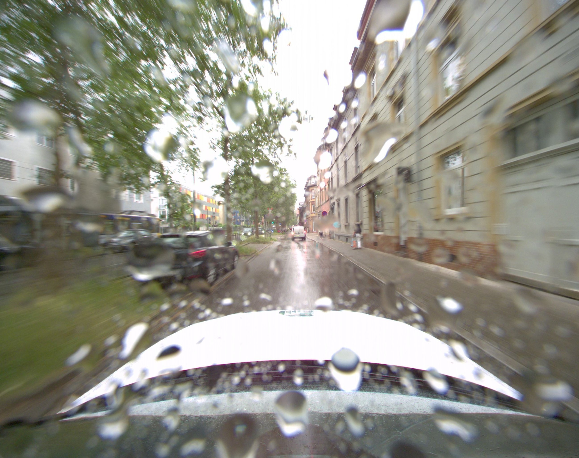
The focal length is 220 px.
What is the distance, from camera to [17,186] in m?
17.9

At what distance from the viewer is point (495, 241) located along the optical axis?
5054 mm

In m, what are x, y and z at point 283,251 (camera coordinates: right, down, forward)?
(-0.65, 1.51, 14.27)

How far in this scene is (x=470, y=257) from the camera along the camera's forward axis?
221 inches

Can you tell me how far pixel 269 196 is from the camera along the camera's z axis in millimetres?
26389

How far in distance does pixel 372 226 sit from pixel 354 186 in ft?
13.5

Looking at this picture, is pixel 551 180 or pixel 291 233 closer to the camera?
pixel 551 180

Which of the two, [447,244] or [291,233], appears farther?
[291,233]

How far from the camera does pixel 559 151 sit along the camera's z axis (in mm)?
3860

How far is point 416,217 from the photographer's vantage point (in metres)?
8.12

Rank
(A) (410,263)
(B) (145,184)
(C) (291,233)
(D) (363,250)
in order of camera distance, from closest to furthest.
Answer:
(A) (410,263)
(D) (363,250)
(B) (145,184)
(C) (291,233)

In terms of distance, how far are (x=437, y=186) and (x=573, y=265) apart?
3709 millimetres

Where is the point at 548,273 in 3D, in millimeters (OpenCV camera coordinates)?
(4851, 862, 4116)

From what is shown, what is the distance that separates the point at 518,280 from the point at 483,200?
1877mm

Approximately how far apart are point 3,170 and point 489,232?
30.5 meters

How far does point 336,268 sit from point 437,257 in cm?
325

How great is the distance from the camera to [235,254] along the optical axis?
323 inches

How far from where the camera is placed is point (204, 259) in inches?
210

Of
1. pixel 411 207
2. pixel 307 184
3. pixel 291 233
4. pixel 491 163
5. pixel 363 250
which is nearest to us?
pixel 491 163

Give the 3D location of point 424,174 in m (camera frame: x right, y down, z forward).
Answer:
(4.55, -1.83, 7.52)

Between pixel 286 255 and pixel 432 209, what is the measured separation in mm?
7362

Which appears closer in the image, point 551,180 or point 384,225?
point 551,180

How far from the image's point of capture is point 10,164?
691 inches
